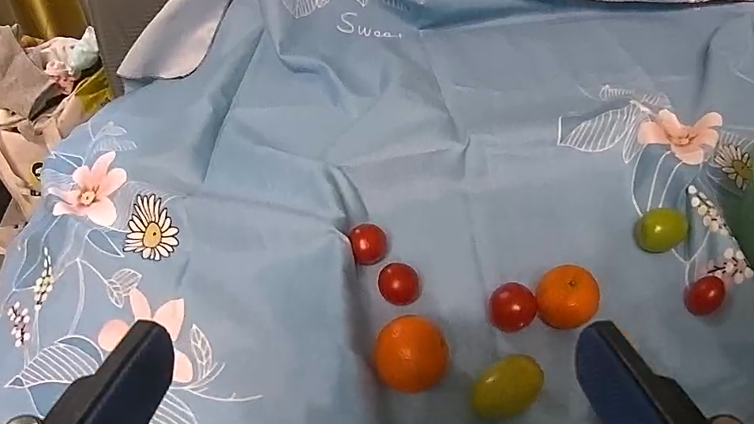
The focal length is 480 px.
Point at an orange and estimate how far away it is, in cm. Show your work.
Position in the image: (411, 350)
Edge pixels: (372, 354), (448, 354)
Apparent size = 448 − 372 = 76 px
Actual size ≈ 4.3 cm
Distance = focal length × actual size ÷ apparent size = 480 × 4.3 ÷ 76 = 27.2 cm
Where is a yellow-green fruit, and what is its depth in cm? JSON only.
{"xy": [508, 386], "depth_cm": 24.2}
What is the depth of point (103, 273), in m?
0.345
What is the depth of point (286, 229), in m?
0.346
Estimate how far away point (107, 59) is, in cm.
60.6
